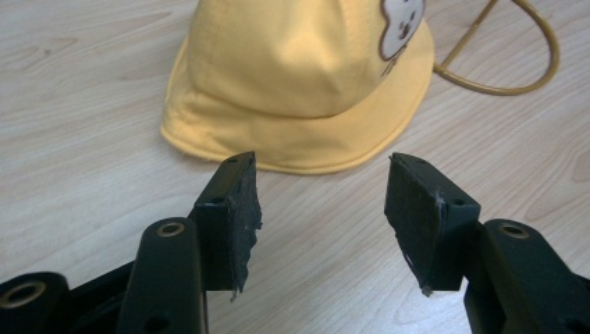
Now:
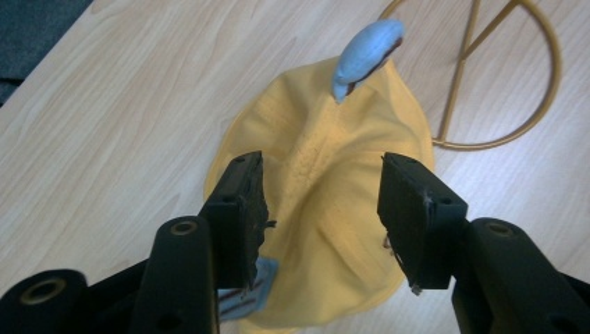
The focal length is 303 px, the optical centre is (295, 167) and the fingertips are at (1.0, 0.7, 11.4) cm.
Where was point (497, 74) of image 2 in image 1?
[502, 48]
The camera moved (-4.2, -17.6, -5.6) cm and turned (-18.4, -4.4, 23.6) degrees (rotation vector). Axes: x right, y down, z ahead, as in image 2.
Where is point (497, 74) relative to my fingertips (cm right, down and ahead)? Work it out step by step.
In image 1: (502, 48)
Lens distortion: small
Corrected for the turn = (502, 48) rotated by (18.4, 4.4, -23.6) degrees = (490, -212)
Disparity in y = -212 − 74 = -286 px
Pixels from centre = -212 − 167 = -379 px
Depth = (focal length × move down − pixels from centre × move ahead) / disparity = (303 × (-17.6) − (-379) × (-5.6)) / (-286) = (-5332.8 − 2122.4) / (-286) = -7455.2 / (-286) = 26.1 cm
Right of the camera ≈ 17.7 cm
Down from the camera ≈ -8.1 cm
Offset = (right, down, depth) − fingertips = (17.7, -8.1, 26.1) − (1.0, 0.7, 11.4) = (16.7, -8.8, 14.7) cm
Would closing now pinch that exact spot? no
